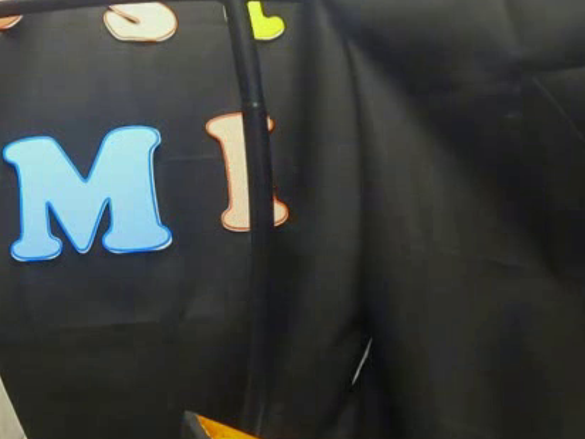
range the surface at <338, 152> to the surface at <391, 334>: 0.484 m
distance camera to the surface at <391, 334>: 1.039 m
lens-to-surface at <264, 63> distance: 1.052 m
